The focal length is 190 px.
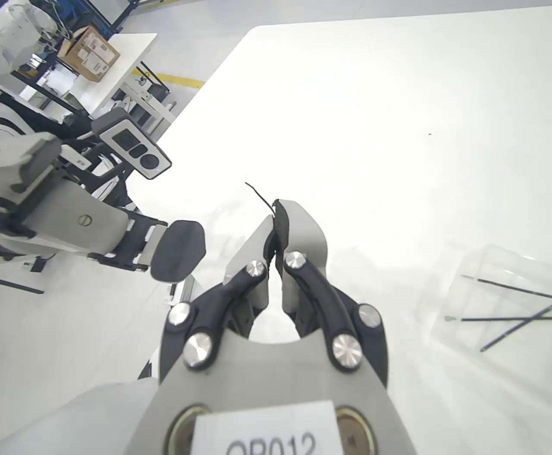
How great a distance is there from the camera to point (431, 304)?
0.635 ft

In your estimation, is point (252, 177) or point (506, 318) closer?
point (506, 318)

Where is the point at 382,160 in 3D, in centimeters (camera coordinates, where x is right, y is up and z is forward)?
(13.1, 7.5, 27.1)

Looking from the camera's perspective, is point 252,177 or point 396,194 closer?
point 396,194

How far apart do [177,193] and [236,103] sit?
24.3cm

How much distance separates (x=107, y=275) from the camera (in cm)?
154.4

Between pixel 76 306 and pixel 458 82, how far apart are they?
2.55m

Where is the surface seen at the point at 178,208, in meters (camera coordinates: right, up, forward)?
(-0.233, 0.010, 0.402)

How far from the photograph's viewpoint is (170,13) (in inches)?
112.79

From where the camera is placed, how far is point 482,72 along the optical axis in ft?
0.85

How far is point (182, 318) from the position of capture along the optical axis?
0.07 metres

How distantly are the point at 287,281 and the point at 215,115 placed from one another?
48.5 cm

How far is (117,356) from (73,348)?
1.714 ft

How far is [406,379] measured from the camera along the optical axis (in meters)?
0.18

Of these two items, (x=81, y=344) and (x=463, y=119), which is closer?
(x=463, y=119)

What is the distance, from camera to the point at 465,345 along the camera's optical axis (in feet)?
0.57

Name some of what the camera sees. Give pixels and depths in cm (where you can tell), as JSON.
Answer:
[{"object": "counter", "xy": [367, 107], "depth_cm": 31.4}, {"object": "zip tie", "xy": [259, 194]}]

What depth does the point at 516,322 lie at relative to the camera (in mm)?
167
